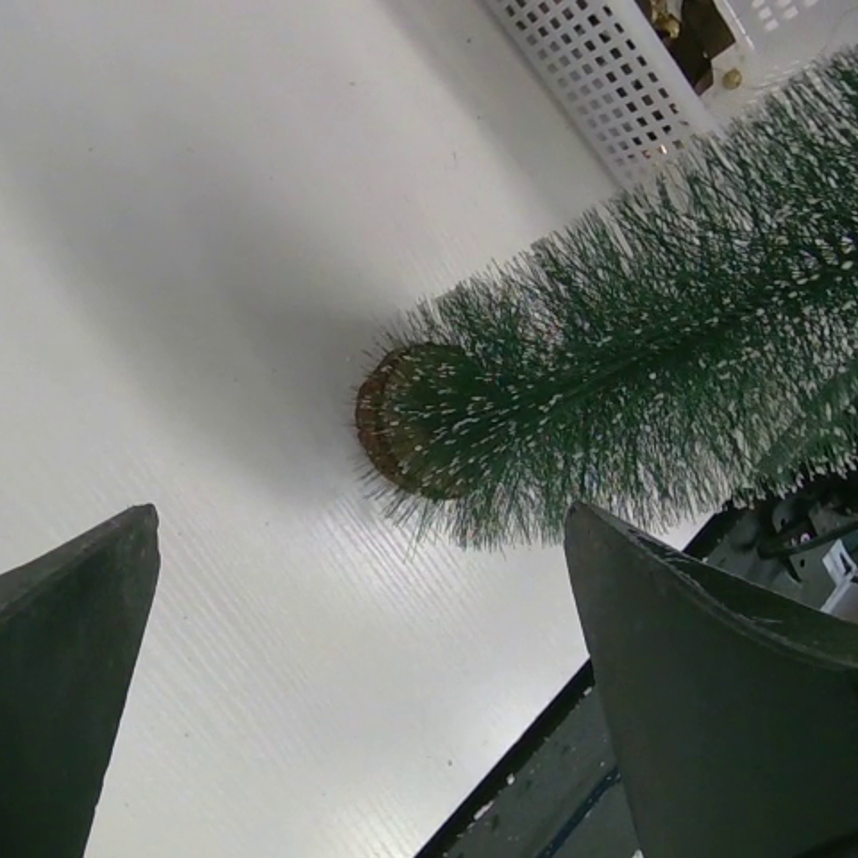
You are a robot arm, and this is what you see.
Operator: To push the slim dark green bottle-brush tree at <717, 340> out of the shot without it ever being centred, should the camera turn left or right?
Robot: Left
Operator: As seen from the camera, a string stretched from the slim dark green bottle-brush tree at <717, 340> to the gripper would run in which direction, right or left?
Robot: Left
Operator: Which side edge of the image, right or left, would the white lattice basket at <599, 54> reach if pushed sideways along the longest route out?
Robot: Left
